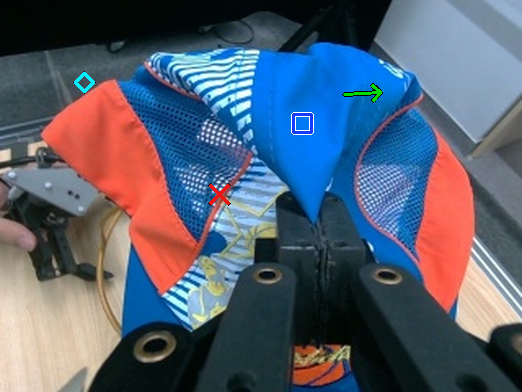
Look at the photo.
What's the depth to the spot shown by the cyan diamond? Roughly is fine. 141 cm
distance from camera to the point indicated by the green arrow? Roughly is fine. 12 cm
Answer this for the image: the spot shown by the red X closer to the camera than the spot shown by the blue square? no
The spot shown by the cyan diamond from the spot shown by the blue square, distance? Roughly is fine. 154 cm
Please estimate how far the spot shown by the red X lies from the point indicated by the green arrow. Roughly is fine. 7 cm
